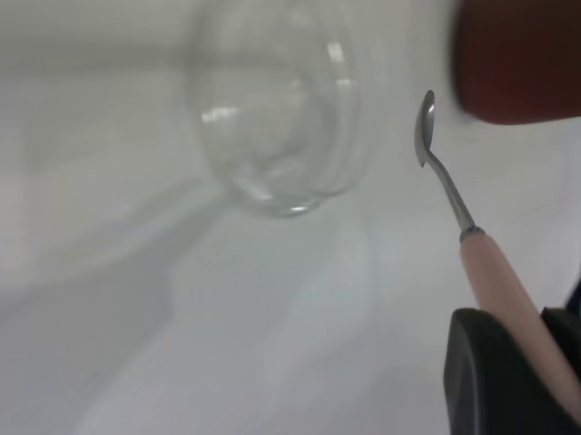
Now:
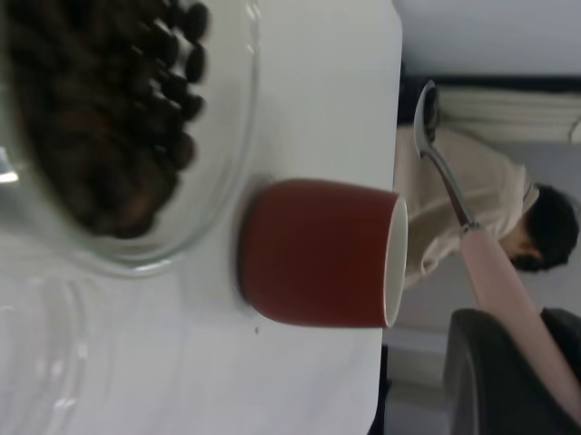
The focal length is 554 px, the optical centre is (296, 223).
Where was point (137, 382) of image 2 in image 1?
[382, 157]
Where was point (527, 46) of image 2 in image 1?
out of view
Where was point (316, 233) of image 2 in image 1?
[530, 20]
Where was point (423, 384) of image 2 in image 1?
out of view
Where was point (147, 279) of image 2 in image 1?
[381, 67]
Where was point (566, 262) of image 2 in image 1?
out of view
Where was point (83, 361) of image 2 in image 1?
[345, 123]
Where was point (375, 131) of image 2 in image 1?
out of view
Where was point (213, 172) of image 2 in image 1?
out of view
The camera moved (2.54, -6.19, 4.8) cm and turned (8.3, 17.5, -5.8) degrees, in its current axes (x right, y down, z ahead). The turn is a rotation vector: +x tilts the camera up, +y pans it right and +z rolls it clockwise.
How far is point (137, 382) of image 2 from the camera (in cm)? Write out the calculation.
Same point in image 1: (382, 157)
Lens distortion: small
With the camera's turn undone = (382, 157) rotated by (-8.3, -17.5, 5.8) degrees = (214, 238)
Parallax in y = 238 - 382 = -144 px
Pixels from centre = 238 - 223 = 15 px
Depth = (focal length * move down - pixels from centre * move ahead) / parallax = (554 * (-6.19) - 15 * 4.8) / (-144) = (-3429.26 - 72) / (-144) = -3501.26 / (-144) = 24.3 cm
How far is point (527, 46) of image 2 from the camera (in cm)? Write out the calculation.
Same point in image 1: out of view, so can't triangulate
Depth ≈ 88.3 cm
